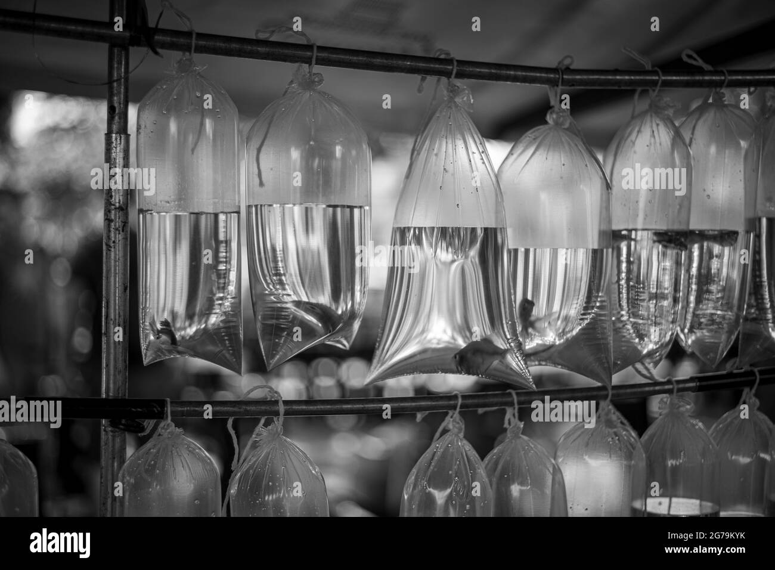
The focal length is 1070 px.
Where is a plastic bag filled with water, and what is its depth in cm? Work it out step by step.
Pixel: (188, 220)
Edges: (186, 55), (193, 355)
Size in pixels = √((193 - 186)² + (355 - 55)²) = 300 px
Actual size ≈ 23.7 cm
Depth = focal length × actual size / size in pixels = 1070 × 23.7 / 300 = 84.5 cm
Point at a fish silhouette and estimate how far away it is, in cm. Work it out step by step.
Pixel: (478, 356)
Edges: (455, 364), (509, 348)
Size in pixels = √((509 - 455)² + (364 - 348)²) = 56 px
Actual size ≈ 4.6 cm
Depth = focal length × actual size / size in pixels = 1070 × 4.6 / 56 = 87.9 cm
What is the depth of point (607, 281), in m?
0.920
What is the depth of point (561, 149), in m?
0.917
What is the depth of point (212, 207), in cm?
84.9
